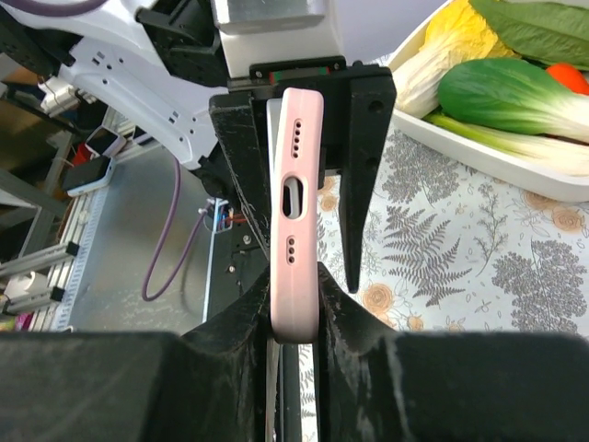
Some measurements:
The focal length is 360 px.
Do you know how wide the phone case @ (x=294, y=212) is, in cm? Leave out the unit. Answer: 1.2
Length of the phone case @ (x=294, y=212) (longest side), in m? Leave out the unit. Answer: 0.071
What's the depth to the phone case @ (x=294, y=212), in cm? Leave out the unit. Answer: 9.9
